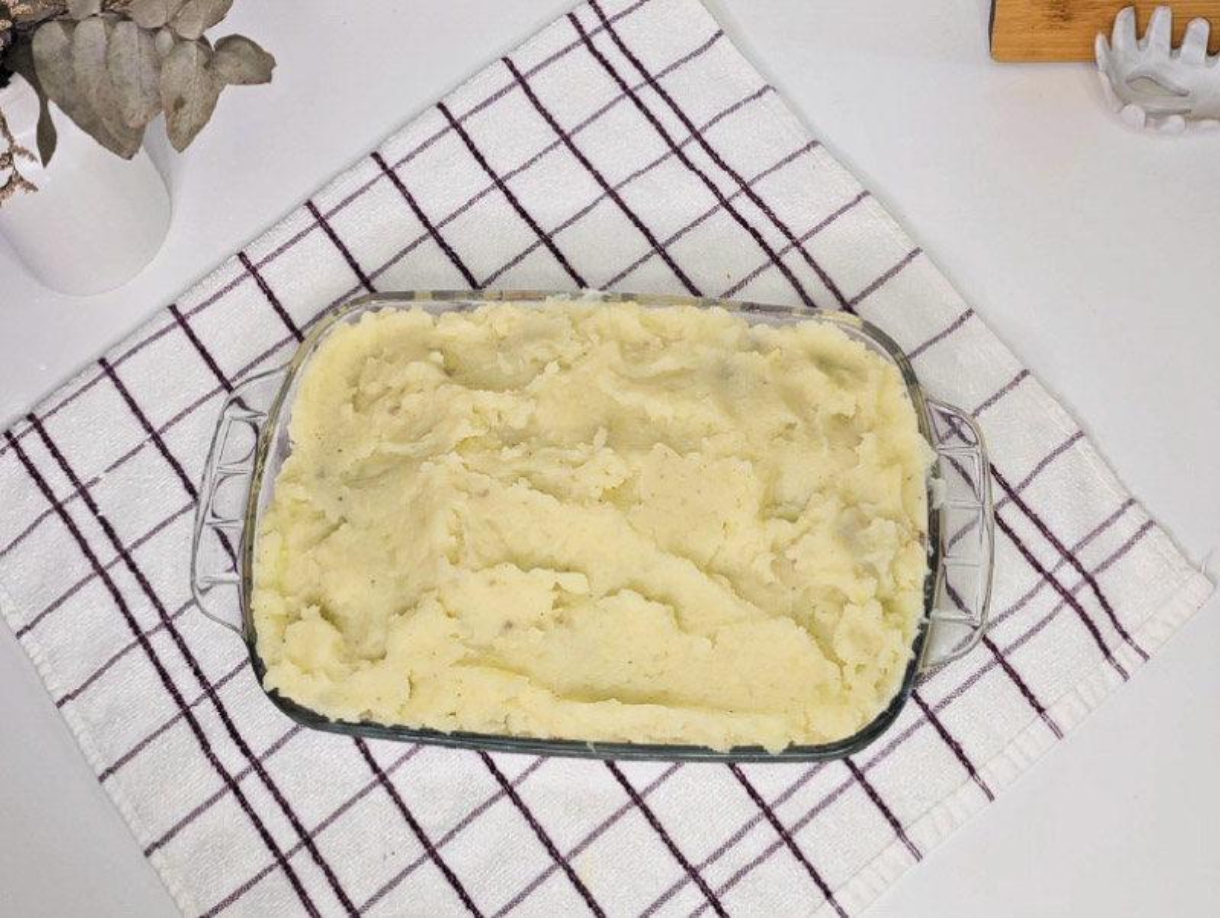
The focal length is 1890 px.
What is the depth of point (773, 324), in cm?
92.4
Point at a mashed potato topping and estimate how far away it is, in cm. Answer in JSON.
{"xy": [597, 526], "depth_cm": 86.7}
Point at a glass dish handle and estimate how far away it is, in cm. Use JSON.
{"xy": [959, 537], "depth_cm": 93.0}
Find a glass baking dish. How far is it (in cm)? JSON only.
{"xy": [270, 442], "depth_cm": 89.9}
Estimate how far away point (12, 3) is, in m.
0.81
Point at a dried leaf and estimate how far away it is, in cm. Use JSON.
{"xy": [101, 86], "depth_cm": 81.0}
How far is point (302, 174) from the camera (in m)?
1.02
